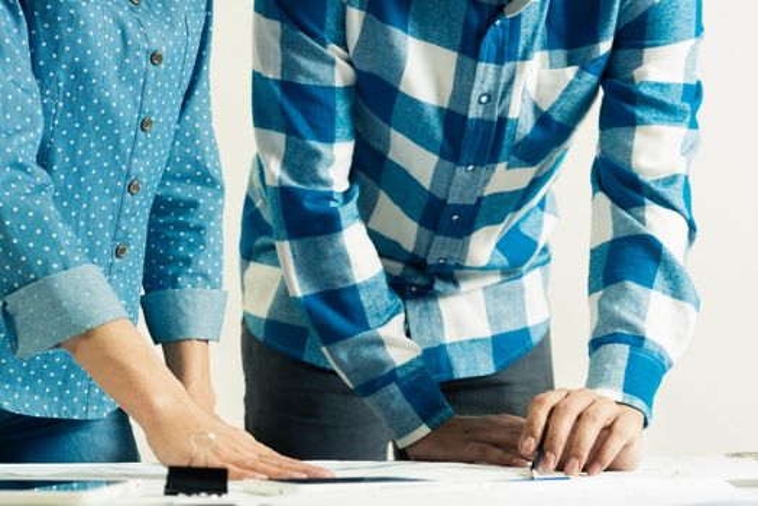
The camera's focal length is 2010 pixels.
The gray trousers at (346, 418) lies at roughly 268 centimetres from the camera.
The depth of the rolled-up shirt cuff at (184, 314) is 235 centimetres.
The camera sees the spot at (441, 22) at a depth of 247 centimetres.
